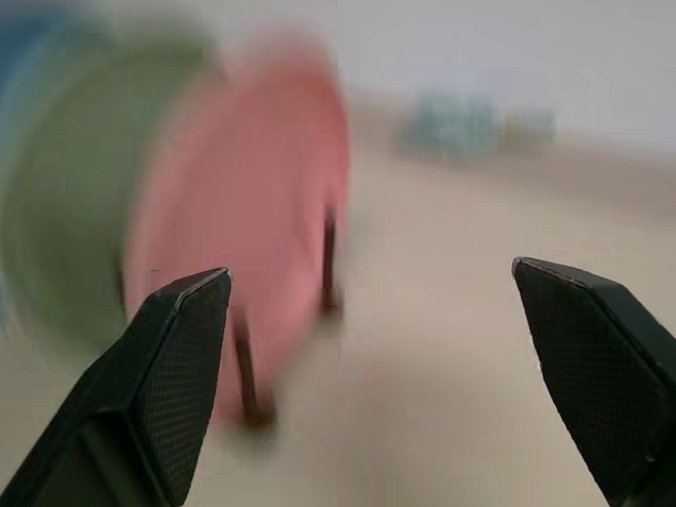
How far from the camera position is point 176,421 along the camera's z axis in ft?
0.23

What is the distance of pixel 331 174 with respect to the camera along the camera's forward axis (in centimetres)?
27.7

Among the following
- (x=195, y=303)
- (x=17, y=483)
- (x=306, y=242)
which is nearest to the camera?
(x=17, y=483)

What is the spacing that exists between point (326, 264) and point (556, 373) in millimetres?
226

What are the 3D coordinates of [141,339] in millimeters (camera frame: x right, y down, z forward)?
(-31, 14, 66)

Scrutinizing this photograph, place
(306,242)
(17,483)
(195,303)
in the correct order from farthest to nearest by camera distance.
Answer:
(306,242)
(195,303)
(17,483)

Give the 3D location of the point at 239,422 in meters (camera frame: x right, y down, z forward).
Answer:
(-0.057, 0.097, 0.240)

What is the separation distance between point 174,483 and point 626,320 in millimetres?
78

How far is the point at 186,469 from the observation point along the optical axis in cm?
7.2

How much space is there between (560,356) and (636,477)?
0.078 feet

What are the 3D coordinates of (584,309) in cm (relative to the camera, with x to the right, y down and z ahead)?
(4.4, 1.0, 7.5)

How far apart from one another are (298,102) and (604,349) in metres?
0.18

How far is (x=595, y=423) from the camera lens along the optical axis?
0.07 meters

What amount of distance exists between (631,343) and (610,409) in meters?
0.01

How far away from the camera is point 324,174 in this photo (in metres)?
0.27

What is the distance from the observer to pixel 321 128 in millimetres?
248

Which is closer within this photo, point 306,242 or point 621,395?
point 621,395

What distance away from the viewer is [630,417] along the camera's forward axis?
6.4 cm

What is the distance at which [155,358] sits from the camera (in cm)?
6.3

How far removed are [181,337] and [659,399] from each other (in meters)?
0.07

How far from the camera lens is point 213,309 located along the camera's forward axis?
90mm

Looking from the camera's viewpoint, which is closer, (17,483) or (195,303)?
(17,483)
